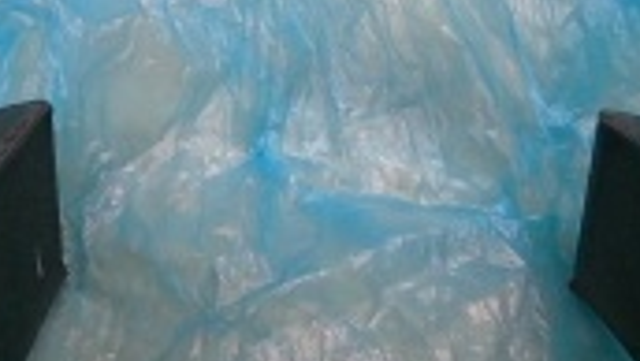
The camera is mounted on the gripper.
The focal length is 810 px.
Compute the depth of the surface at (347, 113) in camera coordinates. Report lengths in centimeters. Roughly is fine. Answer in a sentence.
The estimated depth of the surface at (347, 113) from the camera is 12cm.

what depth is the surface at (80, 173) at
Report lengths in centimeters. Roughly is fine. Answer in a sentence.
The distance between the lens and the surface at (80, 173) is 10cm.

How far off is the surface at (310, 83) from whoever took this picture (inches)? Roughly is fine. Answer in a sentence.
From where the picture was taken, the surface at (310, 83) is about 5in away.

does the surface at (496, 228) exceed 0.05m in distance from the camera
yes

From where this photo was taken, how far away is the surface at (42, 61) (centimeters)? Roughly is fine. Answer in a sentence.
The range from the camera to the surface at (42, 61) is 12cm.

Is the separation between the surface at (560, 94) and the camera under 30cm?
yes

